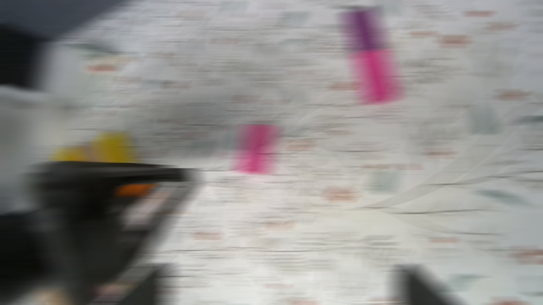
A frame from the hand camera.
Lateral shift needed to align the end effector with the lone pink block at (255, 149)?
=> 3.9 cm to the left
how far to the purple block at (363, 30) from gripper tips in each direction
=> 9.8 cm to the right, then 6.1 cm up, then 27.4 cm forward
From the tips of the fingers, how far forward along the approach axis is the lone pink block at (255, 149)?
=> 21.7 cm
